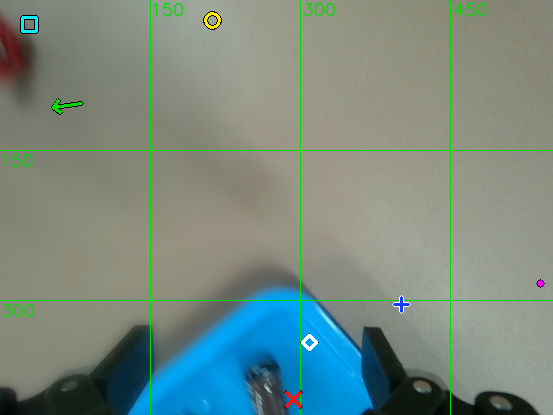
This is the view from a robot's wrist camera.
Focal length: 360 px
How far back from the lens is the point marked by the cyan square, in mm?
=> 268 millimeters
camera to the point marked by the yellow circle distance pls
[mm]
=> 262 millimeters
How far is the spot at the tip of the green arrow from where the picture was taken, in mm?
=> 276 millimeters
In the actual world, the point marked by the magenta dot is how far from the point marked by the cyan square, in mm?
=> 443 millimeters
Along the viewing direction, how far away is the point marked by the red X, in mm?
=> 296 millimeters
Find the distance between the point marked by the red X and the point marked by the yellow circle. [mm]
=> 309 millimeters
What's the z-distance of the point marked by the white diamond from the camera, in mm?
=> 288 millimeters
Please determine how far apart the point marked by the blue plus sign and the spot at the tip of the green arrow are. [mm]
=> 316 millimeters
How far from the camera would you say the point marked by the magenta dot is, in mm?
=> 277 millimeters
